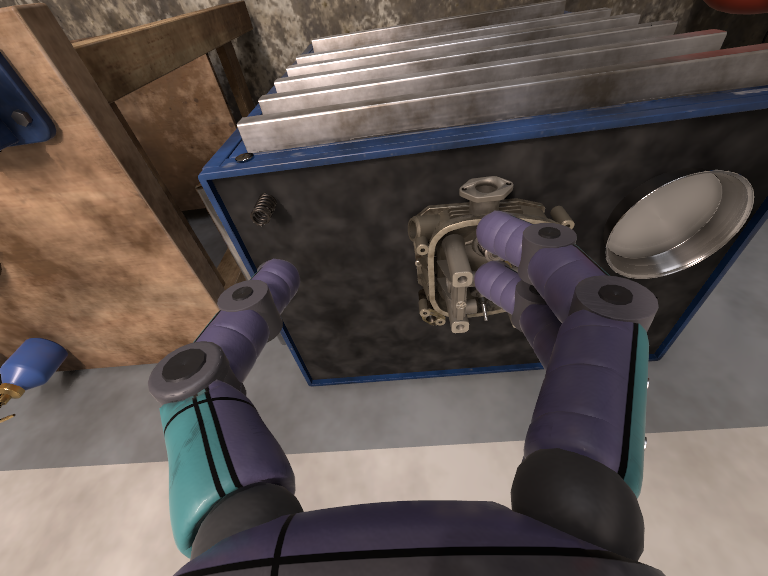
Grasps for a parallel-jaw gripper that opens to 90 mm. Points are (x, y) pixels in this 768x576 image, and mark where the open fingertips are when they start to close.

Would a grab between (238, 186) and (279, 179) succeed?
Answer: No

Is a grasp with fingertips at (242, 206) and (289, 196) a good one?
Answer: Yes

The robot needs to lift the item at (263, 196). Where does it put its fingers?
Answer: [[249, 195], [283, 212]]

